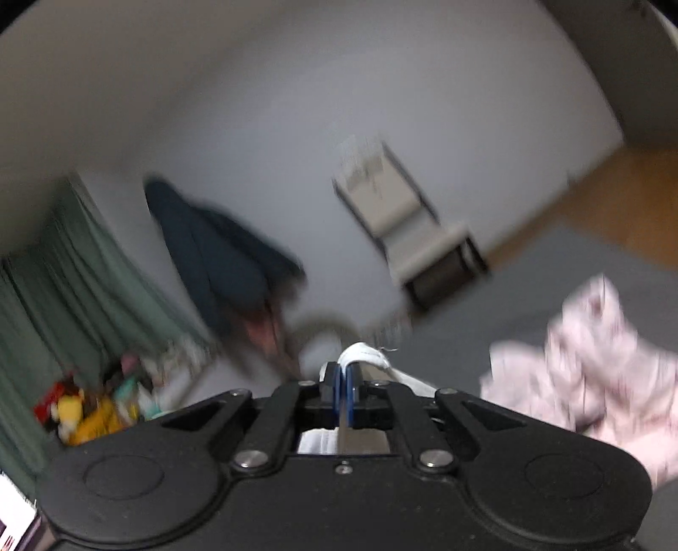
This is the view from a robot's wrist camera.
Operator: Depth of the spot at 374,180 from the viewer?
Robot: 1.62 meters
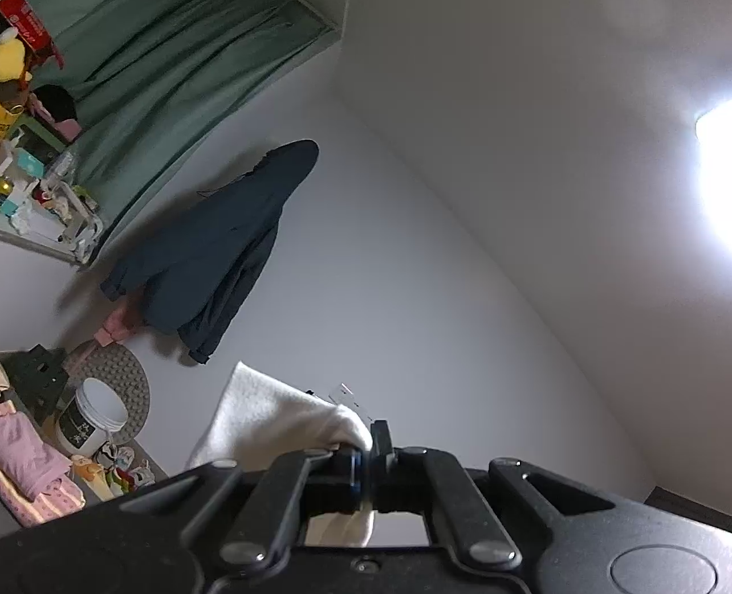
Operator: Depth of the spot at 317,271 from the viewer?
Robot: 2.02 meters
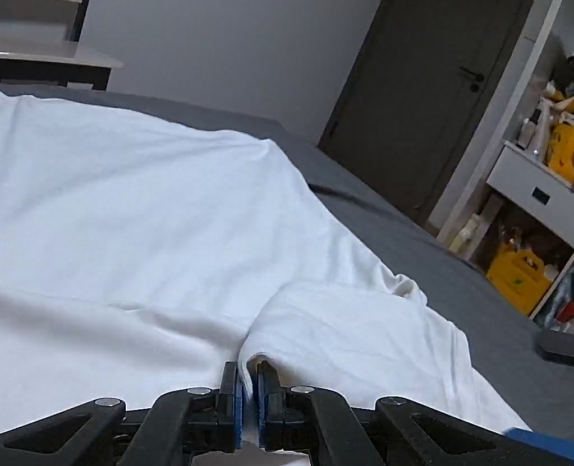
Operator: Depth of the spot at 142,188 from the viewer?
Robot: 0.28 meters
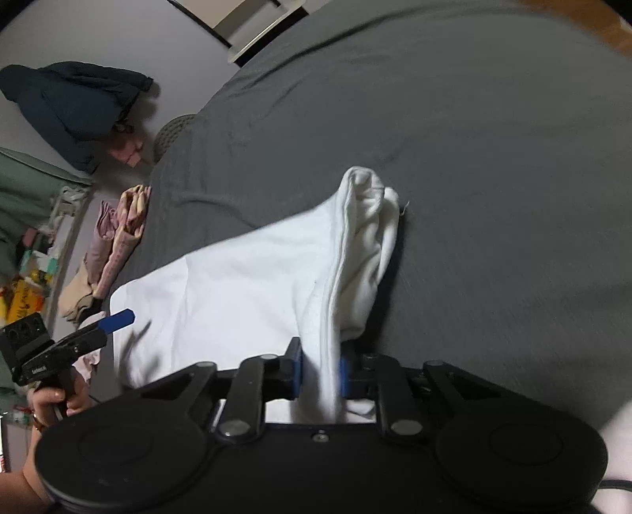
Operator: Depth of the spot at 478,73 from the viewer?
Robot: 0.16 meters
